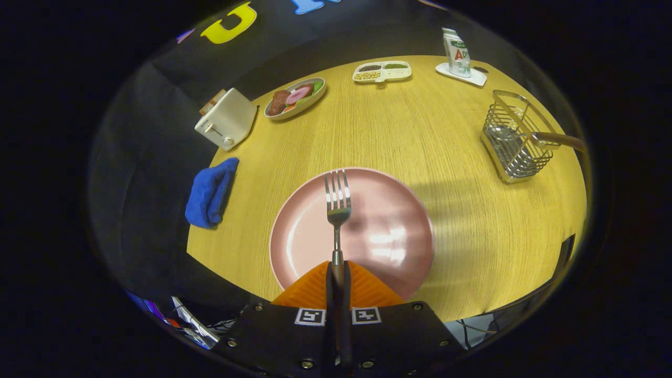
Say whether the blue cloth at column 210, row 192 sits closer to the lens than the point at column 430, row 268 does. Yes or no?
No
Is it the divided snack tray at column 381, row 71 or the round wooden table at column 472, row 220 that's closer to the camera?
The round wooden table, it seems.
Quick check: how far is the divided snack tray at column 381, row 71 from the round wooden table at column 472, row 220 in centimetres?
42.1cm or so.
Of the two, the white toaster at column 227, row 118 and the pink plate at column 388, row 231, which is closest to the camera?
The pink plate.
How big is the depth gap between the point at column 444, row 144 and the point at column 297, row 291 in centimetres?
The gap is 10.5cm.
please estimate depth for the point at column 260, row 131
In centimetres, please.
The point at column 260, row 131 sits about 39.6cm away.
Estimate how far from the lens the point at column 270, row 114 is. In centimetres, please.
It's about 37.2cm away.
